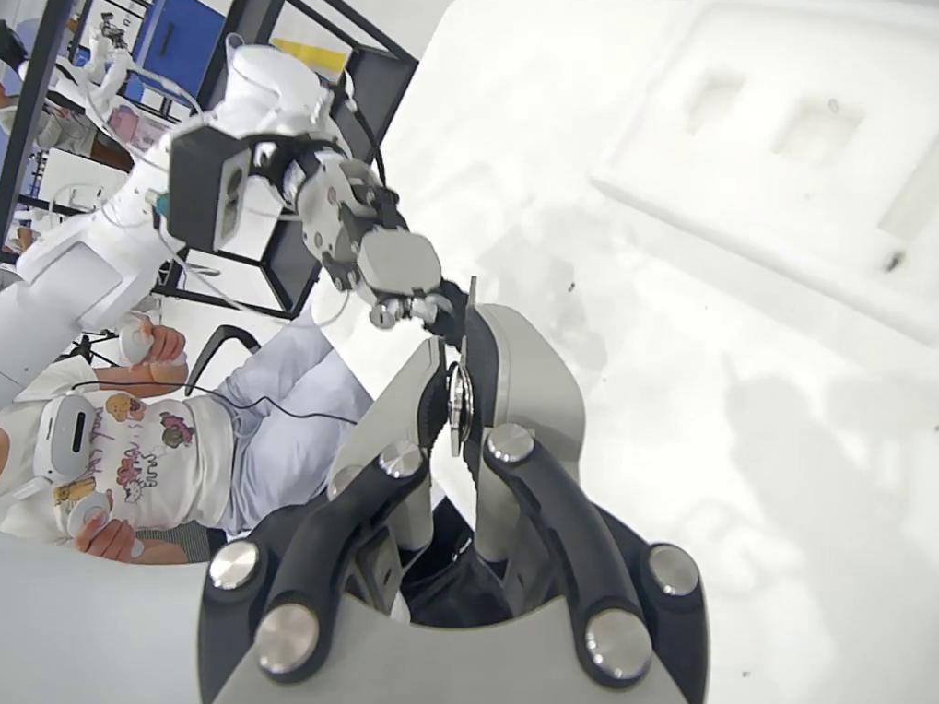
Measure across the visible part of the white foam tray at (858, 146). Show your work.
Physical span ≈ 21.2 cm
Opposite edges: (779, 271), (902, 4)
Span in the image = sqrt((902 - 779)^2 + (271 - 4)^2) = 294 px
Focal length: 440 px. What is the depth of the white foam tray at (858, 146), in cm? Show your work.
Depth = focal length * physical span / span in the image = 440 * 21.2 / 294 = 31.7 cm
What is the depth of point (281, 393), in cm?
96.6
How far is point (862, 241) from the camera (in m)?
0.29
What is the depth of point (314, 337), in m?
0.95
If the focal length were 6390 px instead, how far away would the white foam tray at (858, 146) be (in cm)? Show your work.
Depth = focal length * physical span / span in the image = 6390 * 21.2 / 294 = 460.8 cm
